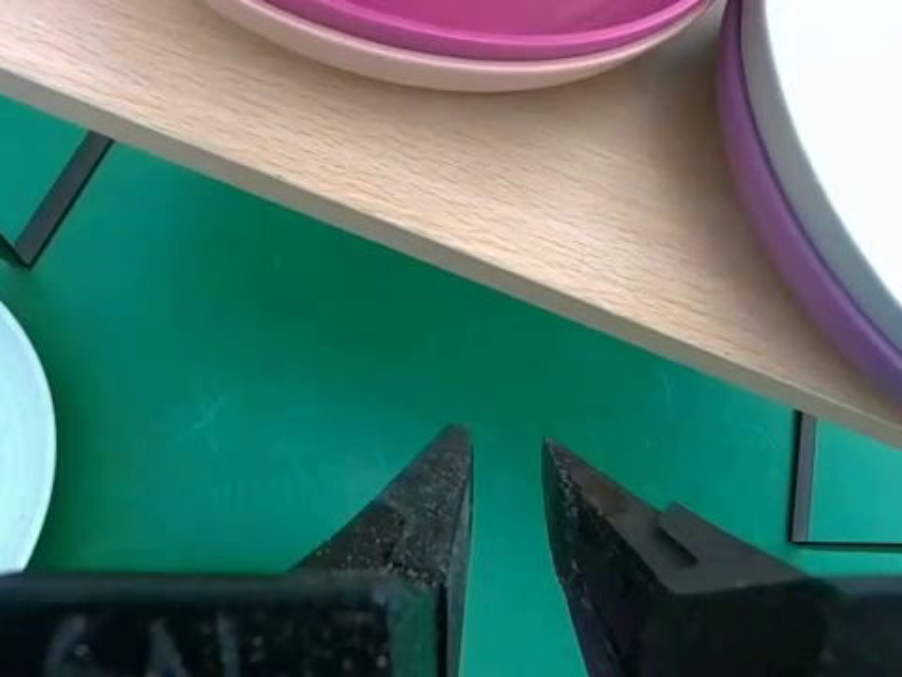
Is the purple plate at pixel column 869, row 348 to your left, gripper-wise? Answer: Nope.
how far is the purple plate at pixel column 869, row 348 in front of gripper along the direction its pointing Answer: 3.5 centimetres.
